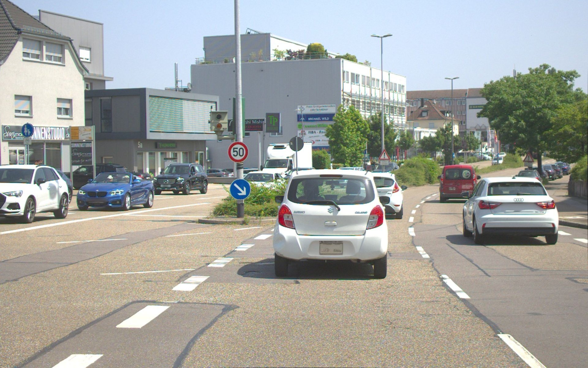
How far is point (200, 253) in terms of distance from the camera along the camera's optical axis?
19.0 m

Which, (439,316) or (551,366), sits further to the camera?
(439,316)

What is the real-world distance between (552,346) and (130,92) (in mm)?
70266

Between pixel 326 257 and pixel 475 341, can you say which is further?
pixel 326 257

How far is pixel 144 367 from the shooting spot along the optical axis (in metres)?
8.15

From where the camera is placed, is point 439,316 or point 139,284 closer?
point 439,316

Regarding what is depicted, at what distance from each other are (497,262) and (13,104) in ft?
161

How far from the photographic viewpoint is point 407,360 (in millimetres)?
8665

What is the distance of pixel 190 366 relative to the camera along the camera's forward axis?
816 cm

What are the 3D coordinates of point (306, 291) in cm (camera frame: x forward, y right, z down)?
(1321, 18, 139)

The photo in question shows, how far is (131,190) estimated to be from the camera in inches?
1429

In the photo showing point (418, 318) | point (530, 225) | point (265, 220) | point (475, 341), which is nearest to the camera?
point (475, 341)

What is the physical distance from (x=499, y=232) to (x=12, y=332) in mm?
13152

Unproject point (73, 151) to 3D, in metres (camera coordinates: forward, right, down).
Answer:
(68.30, -14.26, -1.83)

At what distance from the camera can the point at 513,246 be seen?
70.0 ft

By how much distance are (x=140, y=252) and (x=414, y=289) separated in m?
6.58

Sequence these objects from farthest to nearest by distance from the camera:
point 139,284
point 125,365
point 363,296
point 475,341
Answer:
point 139,284 → point 363,296 → point 475,341 → point 125,365

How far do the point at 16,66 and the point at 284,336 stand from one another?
183 ft

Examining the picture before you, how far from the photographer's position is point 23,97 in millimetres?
62909

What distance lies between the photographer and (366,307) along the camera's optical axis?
38.6 feet

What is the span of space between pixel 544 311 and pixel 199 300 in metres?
3.90

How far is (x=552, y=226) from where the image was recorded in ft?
68.3

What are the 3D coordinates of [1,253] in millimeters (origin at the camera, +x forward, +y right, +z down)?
(18385, -5095, 1279)
